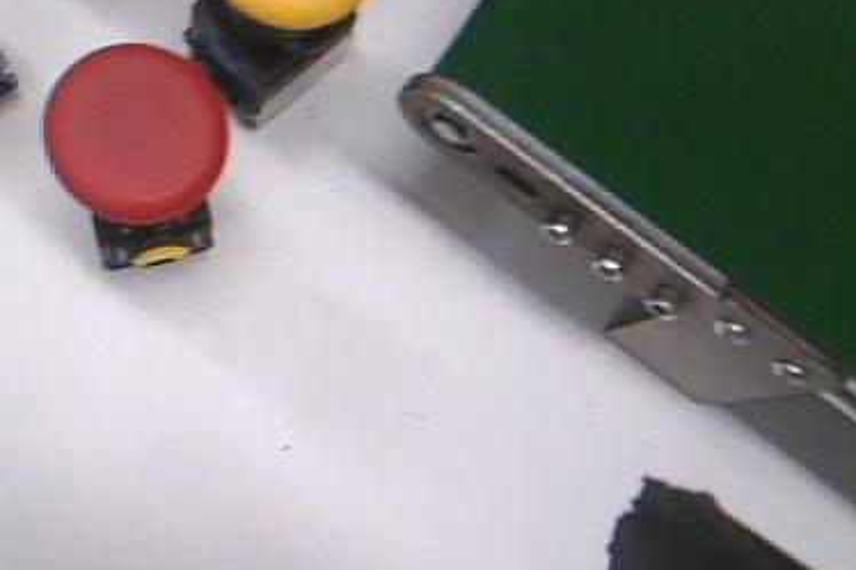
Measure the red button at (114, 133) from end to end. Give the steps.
True span ~ 3.7 cm
Opposite edges: (44, 133), (227, 133)
Span in pixels = 227 - 44 = 183 px
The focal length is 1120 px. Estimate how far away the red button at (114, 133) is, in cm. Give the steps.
Distance = focal length * true span / span in pixels = 1120 * 3.7 / 183 = 22.6 cm
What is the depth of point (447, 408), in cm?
30.9
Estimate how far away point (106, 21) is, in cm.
31.3
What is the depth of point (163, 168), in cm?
23.3
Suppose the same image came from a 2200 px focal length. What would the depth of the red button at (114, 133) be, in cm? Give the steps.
Distance = focal length * true span / span in pixels = 2200 * 3.7 / 183 = 44.5 cm
